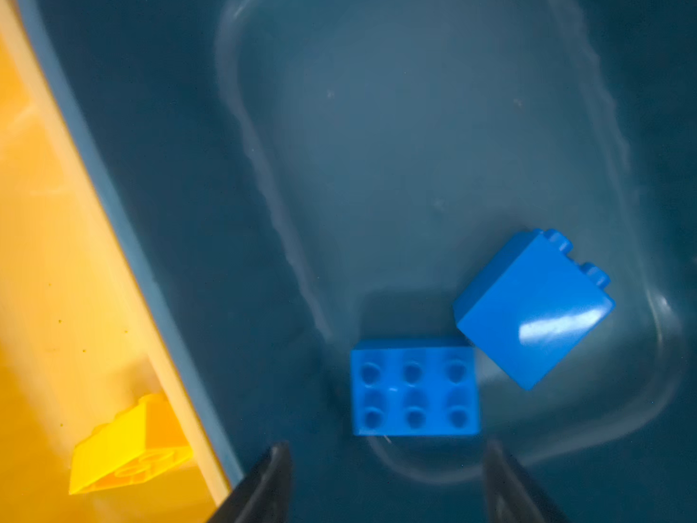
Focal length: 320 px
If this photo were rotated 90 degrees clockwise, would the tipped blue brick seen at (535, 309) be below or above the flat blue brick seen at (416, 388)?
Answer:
below
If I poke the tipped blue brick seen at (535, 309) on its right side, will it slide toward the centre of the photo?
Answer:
yes
